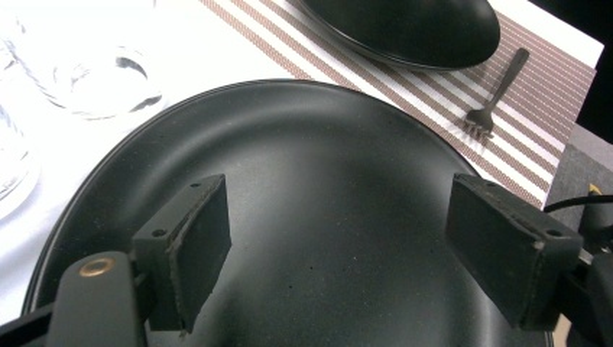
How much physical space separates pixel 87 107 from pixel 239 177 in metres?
0.10

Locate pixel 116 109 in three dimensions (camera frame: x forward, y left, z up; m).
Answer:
(0.190, 0.116, 0.039)

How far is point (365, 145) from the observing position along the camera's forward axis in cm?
18.9

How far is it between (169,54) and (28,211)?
0.429ft

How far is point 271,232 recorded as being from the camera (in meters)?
0.16

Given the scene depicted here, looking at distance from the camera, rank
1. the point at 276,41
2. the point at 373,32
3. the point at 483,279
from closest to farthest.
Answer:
the point at 483,279 → the point at 276,41 → the point at 373,32

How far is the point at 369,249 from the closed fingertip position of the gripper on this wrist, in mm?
62

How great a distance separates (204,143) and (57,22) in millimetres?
153

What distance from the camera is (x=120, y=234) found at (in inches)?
5.18

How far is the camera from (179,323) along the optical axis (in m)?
0.07

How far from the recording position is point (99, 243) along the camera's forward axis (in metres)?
0.12

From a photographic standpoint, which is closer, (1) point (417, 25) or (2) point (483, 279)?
(2) point (483, 279)

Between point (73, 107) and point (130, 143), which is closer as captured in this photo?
point (130, 143)

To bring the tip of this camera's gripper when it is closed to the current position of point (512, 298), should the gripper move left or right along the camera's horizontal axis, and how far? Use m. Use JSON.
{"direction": "right", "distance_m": 0.038}

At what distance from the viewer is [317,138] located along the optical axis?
186 millimetres

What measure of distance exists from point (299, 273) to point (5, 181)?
149 millimetres

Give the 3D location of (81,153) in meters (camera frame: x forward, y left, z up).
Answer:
(0.171, 0.124, 0.011)

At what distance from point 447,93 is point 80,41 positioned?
28.2cm

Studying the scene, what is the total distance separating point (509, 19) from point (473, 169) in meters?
0.30

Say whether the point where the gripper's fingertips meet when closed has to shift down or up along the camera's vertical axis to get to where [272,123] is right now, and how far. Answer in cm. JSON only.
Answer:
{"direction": "up", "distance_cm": 3.6}

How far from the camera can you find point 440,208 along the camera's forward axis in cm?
17.9

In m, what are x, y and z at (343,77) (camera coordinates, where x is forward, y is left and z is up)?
(0.250, -0.029, 0.077)

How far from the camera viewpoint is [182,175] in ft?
0.51

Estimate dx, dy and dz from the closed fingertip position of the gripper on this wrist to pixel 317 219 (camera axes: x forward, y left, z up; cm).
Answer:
(5.1, 0.4, -1.6)

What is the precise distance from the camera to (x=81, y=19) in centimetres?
21.9

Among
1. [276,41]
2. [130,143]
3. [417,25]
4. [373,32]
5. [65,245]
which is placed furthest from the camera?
[417,25]

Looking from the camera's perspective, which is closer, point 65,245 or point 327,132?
point 65,245
